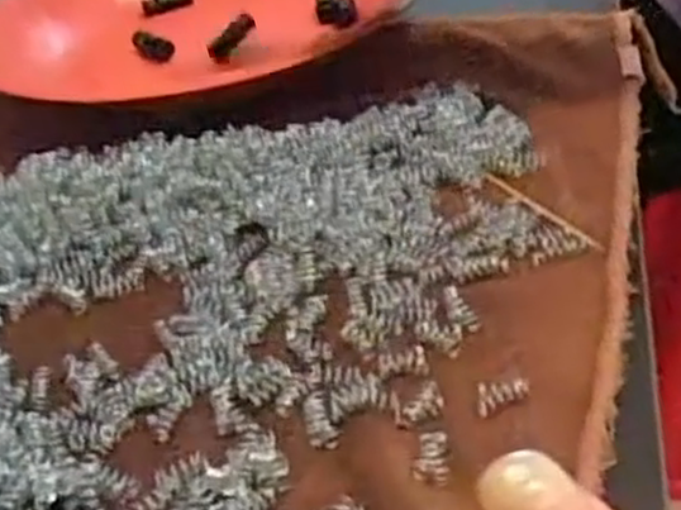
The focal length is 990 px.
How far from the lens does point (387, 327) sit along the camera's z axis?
274mm

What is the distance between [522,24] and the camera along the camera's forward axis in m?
0.404

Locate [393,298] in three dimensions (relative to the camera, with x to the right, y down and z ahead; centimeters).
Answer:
(1.5, 1.2, 28.1)

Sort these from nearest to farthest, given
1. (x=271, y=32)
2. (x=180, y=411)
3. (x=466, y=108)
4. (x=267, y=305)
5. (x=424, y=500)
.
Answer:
(x=424, y=500), (x=180, y=411), (x=267, y=305), (x=466, y=108), (x=271, y=32)

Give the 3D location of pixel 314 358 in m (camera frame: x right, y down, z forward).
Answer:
(-0.007, 0.028, 0.270)

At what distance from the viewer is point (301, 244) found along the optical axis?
12.07 inches

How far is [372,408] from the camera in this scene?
25.0 centimetres

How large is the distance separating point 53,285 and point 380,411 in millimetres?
124

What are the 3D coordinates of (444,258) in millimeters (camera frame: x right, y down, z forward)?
(31, 1, 292)

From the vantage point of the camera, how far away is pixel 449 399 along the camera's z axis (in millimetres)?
251

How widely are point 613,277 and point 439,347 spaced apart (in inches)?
2.17

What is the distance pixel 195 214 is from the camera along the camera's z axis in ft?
1.060

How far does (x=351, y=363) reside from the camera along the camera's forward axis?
26.6cm

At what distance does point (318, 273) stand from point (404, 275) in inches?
1.04

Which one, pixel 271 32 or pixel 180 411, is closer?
pixel 180 411

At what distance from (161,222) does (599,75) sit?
171 millimetres

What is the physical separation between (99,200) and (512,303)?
0.143 meters

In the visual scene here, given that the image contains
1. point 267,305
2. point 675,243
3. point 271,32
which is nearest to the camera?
point 267,305

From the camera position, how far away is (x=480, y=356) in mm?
263

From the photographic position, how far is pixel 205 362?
0.272m

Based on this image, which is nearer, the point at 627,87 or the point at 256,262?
the point at 256,262

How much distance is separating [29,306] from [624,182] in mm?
192
